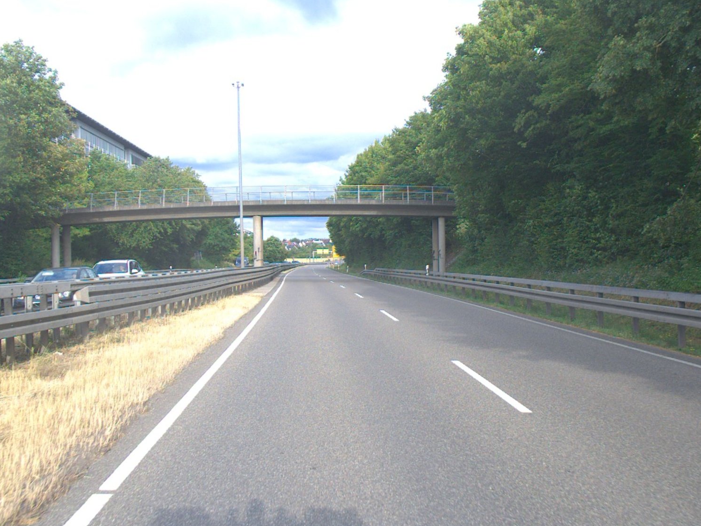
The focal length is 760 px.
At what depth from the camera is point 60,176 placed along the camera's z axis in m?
48.6

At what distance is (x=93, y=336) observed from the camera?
15870mm

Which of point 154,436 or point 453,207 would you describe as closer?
point 154,436

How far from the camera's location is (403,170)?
6478 cm

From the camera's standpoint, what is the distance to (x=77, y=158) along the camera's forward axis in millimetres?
49357

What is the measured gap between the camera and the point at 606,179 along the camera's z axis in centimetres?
2885

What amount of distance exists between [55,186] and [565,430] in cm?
4927

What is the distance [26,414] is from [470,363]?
6668 mm

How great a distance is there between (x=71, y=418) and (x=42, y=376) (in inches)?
120

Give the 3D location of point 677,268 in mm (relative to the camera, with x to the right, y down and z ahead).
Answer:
(9593, 165, 22513)

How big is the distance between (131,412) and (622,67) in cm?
1245

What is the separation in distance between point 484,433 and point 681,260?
18858mm

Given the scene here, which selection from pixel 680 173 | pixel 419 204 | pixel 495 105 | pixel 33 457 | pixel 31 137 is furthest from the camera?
pixel 419 204

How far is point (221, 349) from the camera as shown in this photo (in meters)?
13.1

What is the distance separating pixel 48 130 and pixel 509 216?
31043mm

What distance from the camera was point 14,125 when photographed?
45.4 m

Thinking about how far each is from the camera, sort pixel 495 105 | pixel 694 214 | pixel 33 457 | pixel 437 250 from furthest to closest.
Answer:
pixel 437 250 → pixel 495 105 → pixel 694 214 → pixel 33 457

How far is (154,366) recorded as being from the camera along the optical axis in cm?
1012

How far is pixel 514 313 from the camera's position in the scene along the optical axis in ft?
72.7

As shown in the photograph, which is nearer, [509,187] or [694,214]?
[694,214]

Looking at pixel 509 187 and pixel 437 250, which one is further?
pixel 437 250

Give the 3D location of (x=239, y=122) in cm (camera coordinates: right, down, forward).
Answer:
(-631, -760, 4311)

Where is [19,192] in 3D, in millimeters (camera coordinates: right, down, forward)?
(-18959, -3873, 43125)
